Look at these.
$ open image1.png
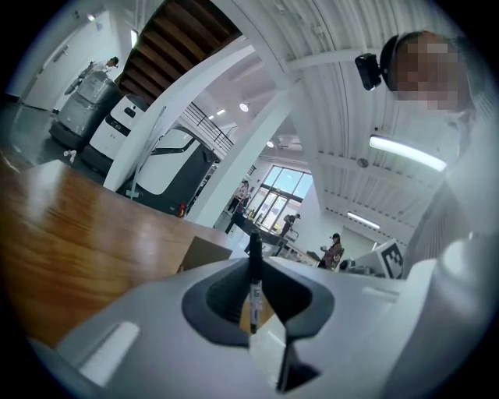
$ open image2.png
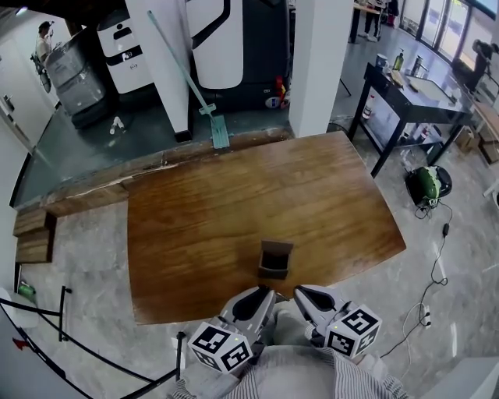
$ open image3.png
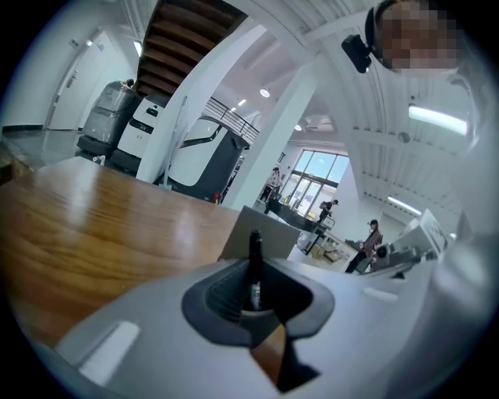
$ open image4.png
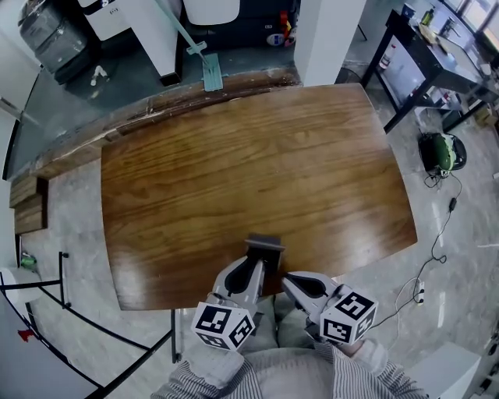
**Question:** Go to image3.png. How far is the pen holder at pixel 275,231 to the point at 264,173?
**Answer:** Roughly 98.2 cm.

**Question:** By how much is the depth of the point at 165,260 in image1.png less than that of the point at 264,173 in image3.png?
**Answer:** 80.7 cm.

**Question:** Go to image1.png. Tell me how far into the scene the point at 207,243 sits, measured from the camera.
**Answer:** Roughly 20.2 cm.

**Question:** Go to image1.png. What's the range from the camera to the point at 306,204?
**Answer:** Roughly 574.5 cm.

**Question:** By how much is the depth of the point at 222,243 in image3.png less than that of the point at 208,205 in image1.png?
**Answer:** 75.2 cm.

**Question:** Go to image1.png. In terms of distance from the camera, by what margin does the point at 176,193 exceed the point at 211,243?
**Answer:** Roughly 100.2 cm.

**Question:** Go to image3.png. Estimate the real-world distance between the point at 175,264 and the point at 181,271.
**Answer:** Roughly 1.7 cm.

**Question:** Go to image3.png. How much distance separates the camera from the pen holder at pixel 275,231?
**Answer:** Roughly 13.5 cm.

